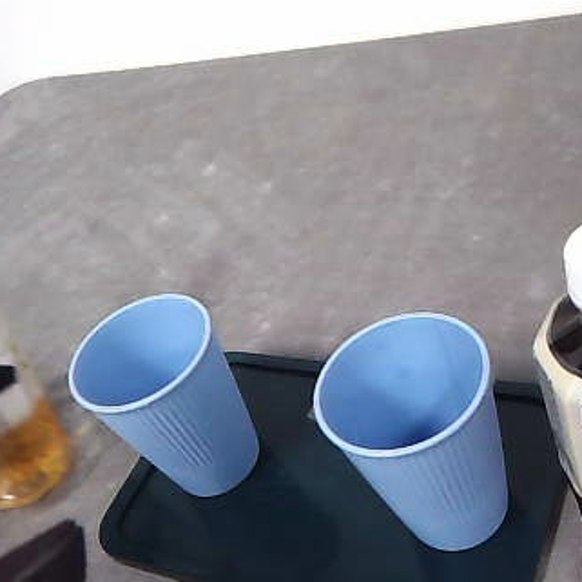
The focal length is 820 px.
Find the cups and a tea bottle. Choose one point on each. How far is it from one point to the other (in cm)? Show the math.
Cups: at (167, 390), depth ≈ 41.4 cm
Tea bottle: at (19, 455), depth ≈ 51.1 cm
Gap across the image ≈ 12.2 cm
Depth gap = 51.1 - 41.4 = 9.7 cm
Straight-line distance = sqrt(gap across the image^2 + depth gap^2) = sqrt(12.2^2 + 9.7^2) = 15.6 cm
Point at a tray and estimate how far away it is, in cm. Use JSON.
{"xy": [294, 533], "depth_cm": 45.7}
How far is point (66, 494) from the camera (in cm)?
53.7
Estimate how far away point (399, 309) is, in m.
0.554
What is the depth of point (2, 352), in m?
0.473
